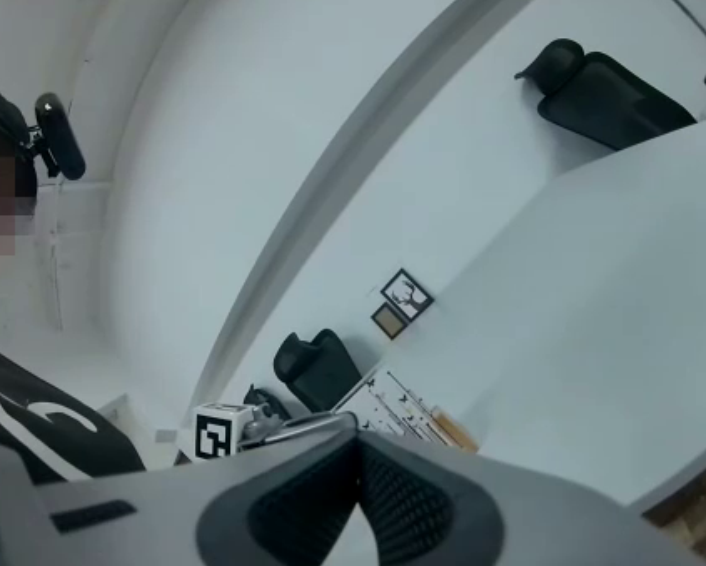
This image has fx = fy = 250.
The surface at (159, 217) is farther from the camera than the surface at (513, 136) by 52.6 cm.
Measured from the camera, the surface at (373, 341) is 118.0 cm away.
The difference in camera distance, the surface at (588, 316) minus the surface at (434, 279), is -80.0 cm.
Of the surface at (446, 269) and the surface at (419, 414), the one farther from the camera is the surface at (446, 269).
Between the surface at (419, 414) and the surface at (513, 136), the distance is 104.2 cm.
